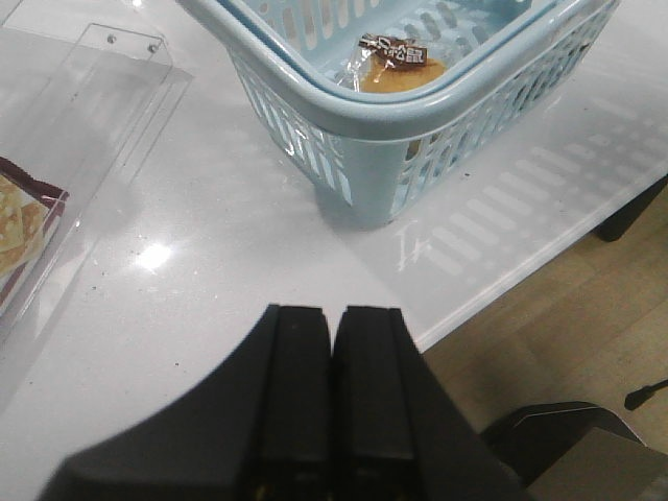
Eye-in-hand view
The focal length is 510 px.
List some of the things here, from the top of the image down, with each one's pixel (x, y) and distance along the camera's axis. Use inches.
- packaged bread: [379, 64]; 15.9 in
- clear plastic box: [81, 113]; 19.0 in
- light blue plastic basket: [379, 153]; 11.4 in
- packaged bread: [31, 209]; 15.5 in

